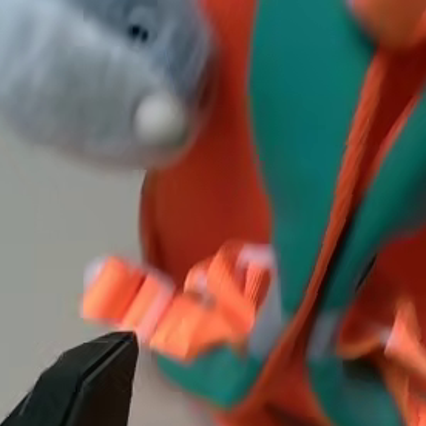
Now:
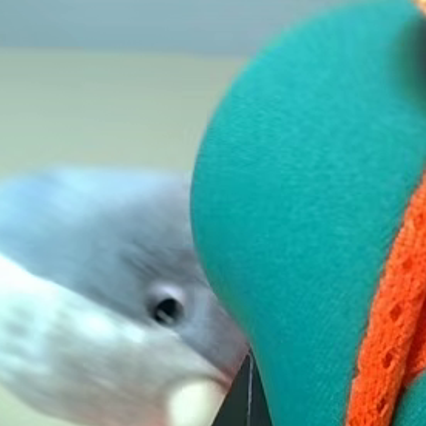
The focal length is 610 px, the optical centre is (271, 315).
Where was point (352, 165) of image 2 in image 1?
out of view
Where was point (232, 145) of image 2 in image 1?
out of view
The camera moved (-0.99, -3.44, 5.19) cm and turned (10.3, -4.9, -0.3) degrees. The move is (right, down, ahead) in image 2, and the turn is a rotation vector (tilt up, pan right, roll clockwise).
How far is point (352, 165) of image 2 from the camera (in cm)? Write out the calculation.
Match in image 1: out of view, so can't triangulate
Depth by eye ≈ 6.6 cm
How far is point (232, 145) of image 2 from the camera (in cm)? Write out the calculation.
Match in image 1: out of view, so can't triangulate
Depth by eye ≈ 7.5 cm
